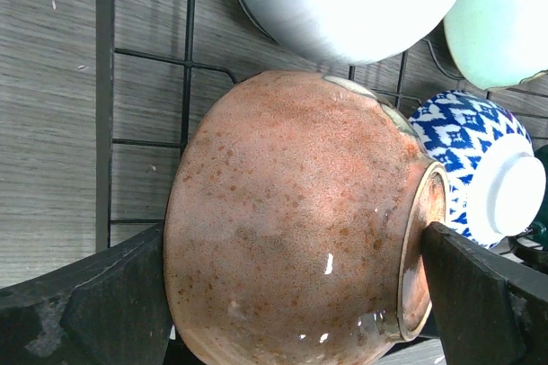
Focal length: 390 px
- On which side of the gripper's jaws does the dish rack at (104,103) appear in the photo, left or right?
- Left.
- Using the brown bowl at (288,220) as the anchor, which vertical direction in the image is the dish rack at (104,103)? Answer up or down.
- Up.
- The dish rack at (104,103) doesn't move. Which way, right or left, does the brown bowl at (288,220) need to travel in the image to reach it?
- Left.
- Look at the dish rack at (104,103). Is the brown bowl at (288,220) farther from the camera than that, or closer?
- Closer.
